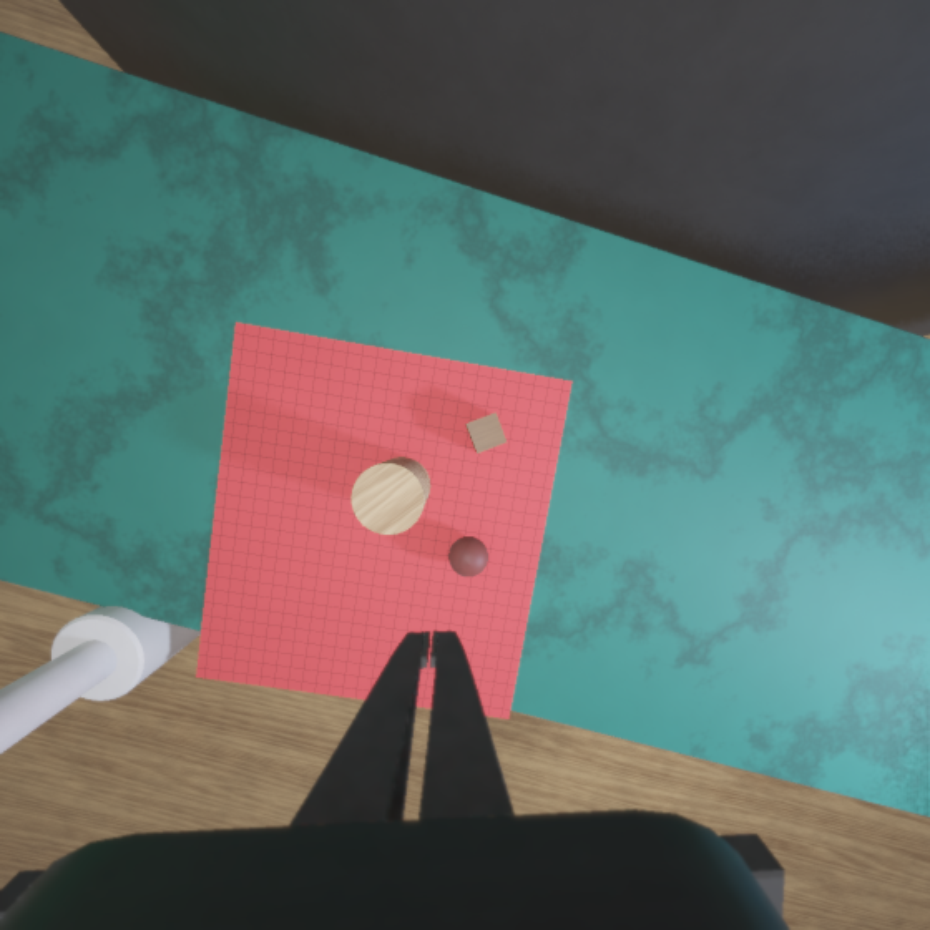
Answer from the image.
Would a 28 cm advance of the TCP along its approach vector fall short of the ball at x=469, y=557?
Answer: No
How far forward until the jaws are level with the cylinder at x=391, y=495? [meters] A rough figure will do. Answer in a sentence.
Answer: Ignoring sideways offset, the cylinder at x=391, y=495 is ahead of the fingertips along the approach axis by 0.16 m.
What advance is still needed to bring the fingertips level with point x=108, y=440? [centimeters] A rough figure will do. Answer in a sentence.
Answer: Point x=108, y=440 lies ahead of the gripper tips, along the gripper axis, by 24 cm.
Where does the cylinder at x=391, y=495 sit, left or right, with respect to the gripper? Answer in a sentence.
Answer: To reach the cylinder at x=391, y=495, the hand has to go left.
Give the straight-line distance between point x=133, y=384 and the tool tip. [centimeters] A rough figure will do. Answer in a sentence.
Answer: The gap between the jaw tips and point x=133, y=384 is about 41 cm.
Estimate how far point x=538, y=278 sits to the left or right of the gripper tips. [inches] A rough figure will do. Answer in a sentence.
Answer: Seen from the wrist camera, point x=538, y=278 is offset from the fingertips by 4 in to the right.
